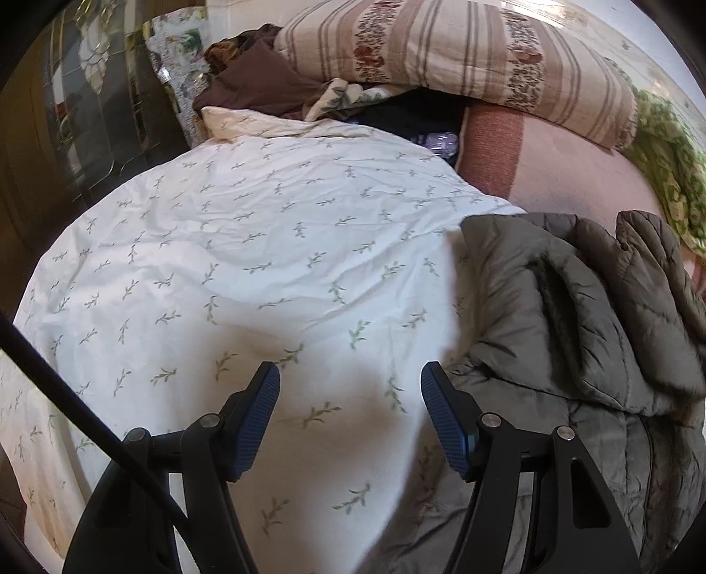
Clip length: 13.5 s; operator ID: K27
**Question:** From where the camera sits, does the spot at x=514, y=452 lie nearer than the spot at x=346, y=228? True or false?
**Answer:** true

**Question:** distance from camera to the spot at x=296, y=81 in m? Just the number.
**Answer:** 0.374

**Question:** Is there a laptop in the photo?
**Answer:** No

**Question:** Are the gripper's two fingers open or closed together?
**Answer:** Open

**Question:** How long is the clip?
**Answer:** The clip is 13.5 s long.

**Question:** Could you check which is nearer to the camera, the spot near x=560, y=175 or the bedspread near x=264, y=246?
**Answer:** bedspread

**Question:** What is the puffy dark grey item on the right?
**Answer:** It is a padded jacket.

